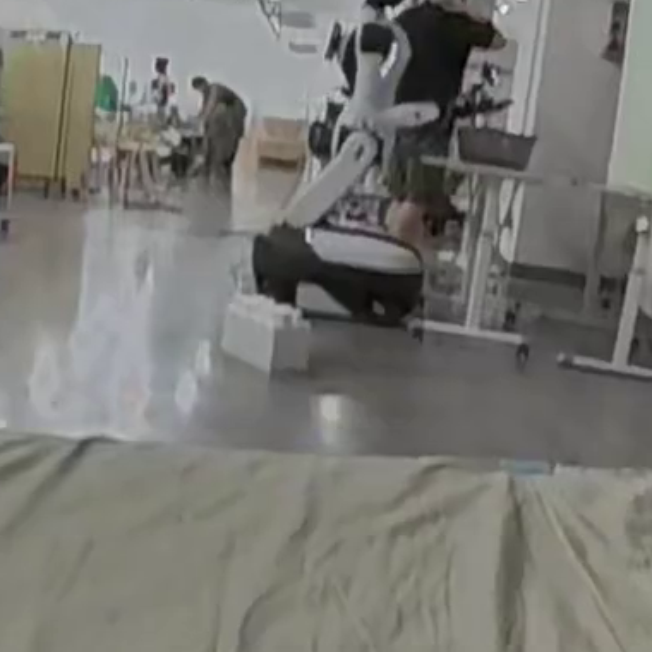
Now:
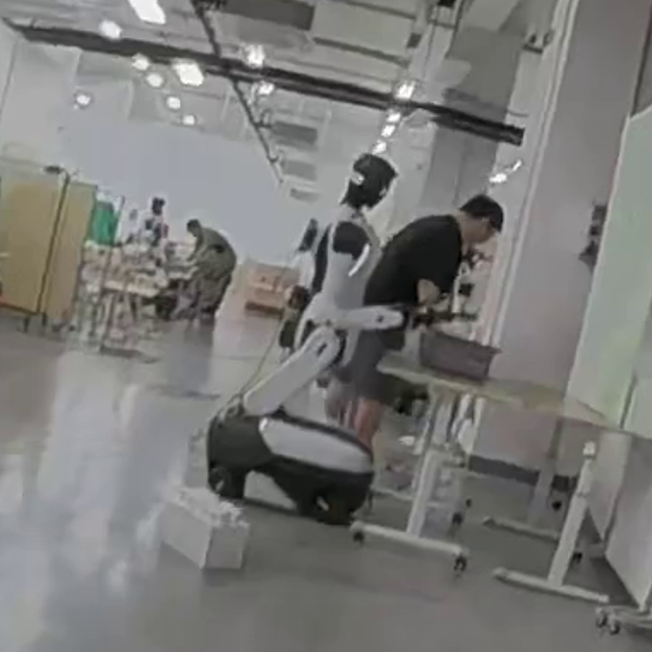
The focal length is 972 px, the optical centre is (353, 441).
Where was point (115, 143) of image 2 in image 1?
[108, 14]
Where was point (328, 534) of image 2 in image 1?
[387, 335]
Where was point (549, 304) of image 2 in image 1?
[579, 103]
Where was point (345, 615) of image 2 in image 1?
[419, 400]
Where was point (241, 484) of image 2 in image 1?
[293, 294]
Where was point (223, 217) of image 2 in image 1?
[228, 71]
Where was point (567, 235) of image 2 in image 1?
[589, 33]
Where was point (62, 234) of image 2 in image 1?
[71, 98]
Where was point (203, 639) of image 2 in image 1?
[281, 435]
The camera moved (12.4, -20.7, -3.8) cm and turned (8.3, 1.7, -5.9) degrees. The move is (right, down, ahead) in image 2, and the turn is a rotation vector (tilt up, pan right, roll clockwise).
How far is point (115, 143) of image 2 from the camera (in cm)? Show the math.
Same point in image 1: (108, 14)
Lens distortion: too large to triangulate
Depth by eye ≈ 681.8 cm
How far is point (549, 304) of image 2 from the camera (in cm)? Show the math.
Same point in image 1: (579, 103)
Lens distortion: too large to triangulate
Depth by eye ≈ 553.8 cm
